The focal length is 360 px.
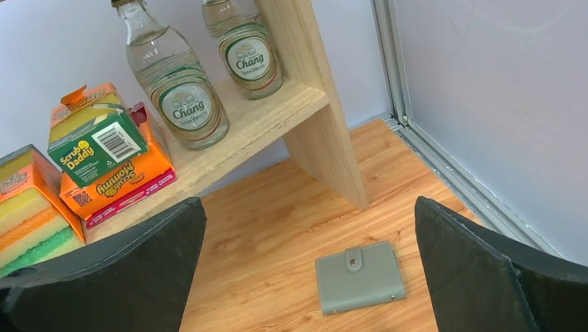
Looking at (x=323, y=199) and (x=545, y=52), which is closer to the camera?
(x=545, y=52)

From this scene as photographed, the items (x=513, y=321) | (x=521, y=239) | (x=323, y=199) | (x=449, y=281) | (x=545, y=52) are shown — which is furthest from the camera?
(x=323, y=199)

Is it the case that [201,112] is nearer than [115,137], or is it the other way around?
[115,137]

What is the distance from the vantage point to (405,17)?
22.45 inches

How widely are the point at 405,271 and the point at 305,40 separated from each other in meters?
0.31

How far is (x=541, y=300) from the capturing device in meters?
0.07

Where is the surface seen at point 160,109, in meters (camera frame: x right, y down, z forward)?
(-0.139, -0.059, 0.378)

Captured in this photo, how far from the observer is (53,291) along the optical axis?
0.217 ft

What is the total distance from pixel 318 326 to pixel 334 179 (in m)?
0.23

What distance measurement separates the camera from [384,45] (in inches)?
25.68

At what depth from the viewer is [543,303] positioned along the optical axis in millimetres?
65

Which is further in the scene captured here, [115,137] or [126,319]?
[115,137]

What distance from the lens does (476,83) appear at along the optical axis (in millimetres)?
454

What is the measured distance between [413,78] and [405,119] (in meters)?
0.10

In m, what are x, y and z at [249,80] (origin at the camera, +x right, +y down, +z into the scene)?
(-0.054, -0.105, 0.439)

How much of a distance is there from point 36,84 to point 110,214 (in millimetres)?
336

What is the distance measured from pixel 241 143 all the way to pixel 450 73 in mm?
324

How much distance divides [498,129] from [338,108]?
0.694ft

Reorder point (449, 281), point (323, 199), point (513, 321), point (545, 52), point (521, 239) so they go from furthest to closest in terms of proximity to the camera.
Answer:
1. point (323, 199)
2. point (521, 239)
3. point (545, 52)
4. point (449, 281)
5. point (513, 321)

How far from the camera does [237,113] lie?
17.78 inches

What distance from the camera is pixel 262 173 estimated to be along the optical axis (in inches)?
27.76

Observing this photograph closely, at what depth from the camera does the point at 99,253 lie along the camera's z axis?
9.0cm

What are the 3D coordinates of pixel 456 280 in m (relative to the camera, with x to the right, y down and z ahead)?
(0.049, 0.035, 0.105)
